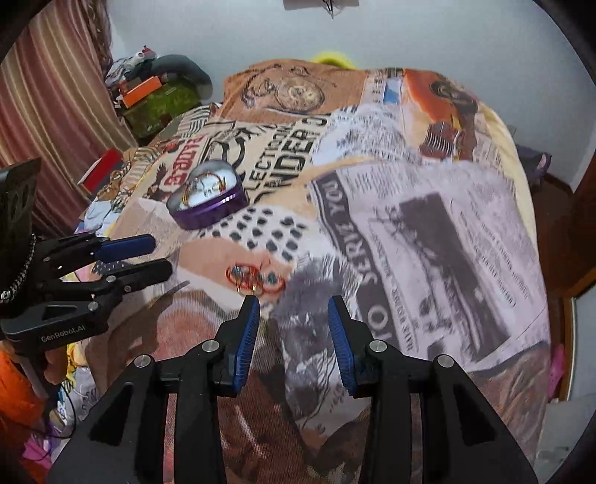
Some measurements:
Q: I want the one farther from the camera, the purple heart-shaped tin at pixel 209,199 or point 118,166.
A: From the camera's viewpoint, the farther of the purple heart-shaped tin at pixel 209,199 and point 118,166 is point 118,166.
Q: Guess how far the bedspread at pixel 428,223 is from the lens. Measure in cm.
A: The bedspread at pixel 428,223 lies at roughly 19.9 cm from the camera.
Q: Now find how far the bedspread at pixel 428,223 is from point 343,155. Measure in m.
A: Point 343,155 and the bedspread at pixel 428,223 are 0.136 m apart.
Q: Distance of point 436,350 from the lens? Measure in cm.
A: In this image, the depth of point 436,350 is roughly 12.6 cm.
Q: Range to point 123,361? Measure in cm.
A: The camera sees point 123,361 at a depth of 13.0 cm.
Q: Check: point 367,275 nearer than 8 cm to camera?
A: no
